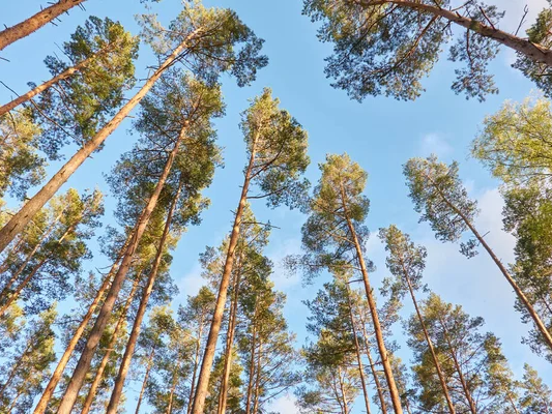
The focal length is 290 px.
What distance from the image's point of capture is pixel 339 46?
9754 millimetres

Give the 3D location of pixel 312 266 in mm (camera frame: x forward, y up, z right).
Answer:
(13865, -2896, 1781)

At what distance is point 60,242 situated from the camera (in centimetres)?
1597

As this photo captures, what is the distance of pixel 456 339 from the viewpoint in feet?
52.7

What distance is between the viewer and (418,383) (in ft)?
60.4

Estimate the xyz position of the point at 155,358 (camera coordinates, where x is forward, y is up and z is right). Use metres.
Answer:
(19.16, -10.02, -7.91)

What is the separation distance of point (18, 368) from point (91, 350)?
21.8 m

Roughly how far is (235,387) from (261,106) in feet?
56.5

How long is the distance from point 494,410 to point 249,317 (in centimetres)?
1552

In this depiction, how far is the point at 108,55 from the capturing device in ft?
37.1

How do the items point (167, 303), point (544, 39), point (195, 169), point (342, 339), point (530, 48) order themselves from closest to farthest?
point (530, 48) < point (544, 39) < point (195, 169) < point (342, 339) < point (167, 303)

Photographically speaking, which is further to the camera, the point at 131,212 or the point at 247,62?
the point at 131,212

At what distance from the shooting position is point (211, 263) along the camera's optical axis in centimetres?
1762

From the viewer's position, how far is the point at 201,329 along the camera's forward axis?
17988 millimetres

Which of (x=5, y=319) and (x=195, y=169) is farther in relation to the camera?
(x=5, y=319)

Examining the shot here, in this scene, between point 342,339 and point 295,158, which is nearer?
point 295,158

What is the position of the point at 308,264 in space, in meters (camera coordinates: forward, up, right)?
(14.03, -2.83, 1.60)

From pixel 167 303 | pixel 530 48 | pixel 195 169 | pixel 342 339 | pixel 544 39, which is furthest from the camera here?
pixel 167 303

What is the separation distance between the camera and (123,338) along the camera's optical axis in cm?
1964

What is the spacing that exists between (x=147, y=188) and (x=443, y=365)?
18.2 meters

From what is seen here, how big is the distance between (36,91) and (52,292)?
40.0 feet

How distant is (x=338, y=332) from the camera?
15618mm

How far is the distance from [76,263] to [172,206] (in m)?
8.47
